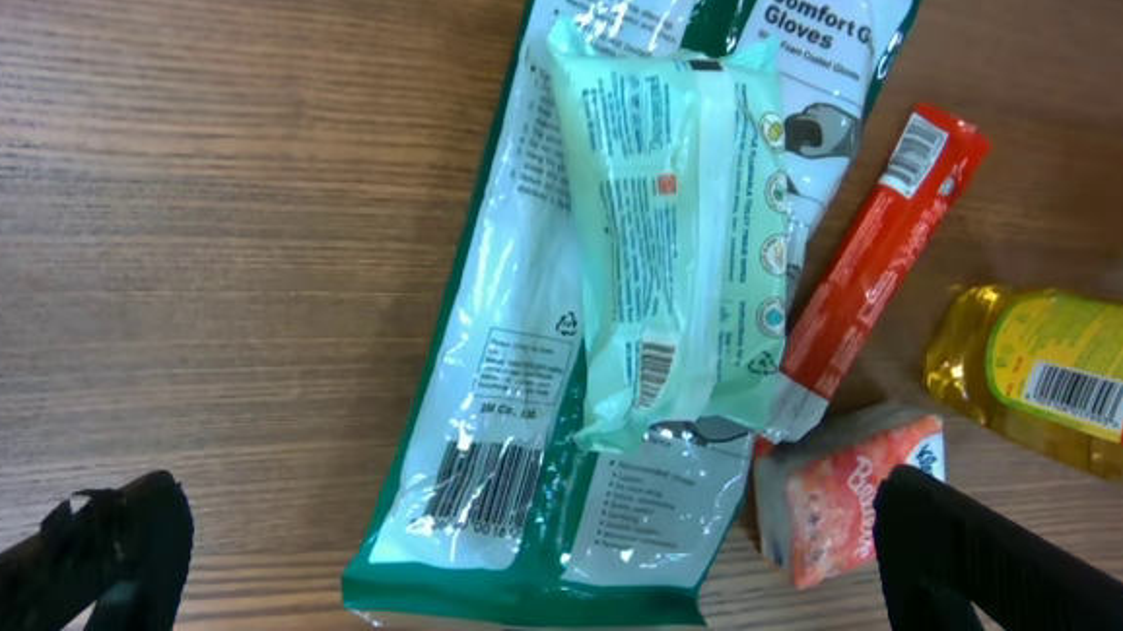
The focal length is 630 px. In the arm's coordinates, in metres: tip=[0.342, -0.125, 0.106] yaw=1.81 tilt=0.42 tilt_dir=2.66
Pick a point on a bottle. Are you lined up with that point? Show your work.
Bottle: at (1042, 371)
Going straight down, the gripper lands at: (450, 343)
Error right in the picture ≈ 0.212 m
Error up in the picture ≈ -0.017 m
Picture right, in the arm's axes = (cos(yaw), sin(yaw)) = (cos(1.81), sin(1.81)) = (-0.237, 0.972)
Picture up, in the arm's axes = (-sin(yaw), cos(yaw)) = (-0.972, -0.237)
Move = error right * picture right + error up * picture up = 0.212 * (-0.237, 0.972) + (-0.017) * (-0.972, -0.237) = (-0.034, 0.210) m
Target = tip + move = (0.342, -0.125) + (-0.034, 0.210) = (0.308, 0.085) m
Length of the move = sqrt((-0.034)^2 + 0.210^2) = 0.213 m
Lined up (within 0.02 m)? 0.213 >= 0.02, so no
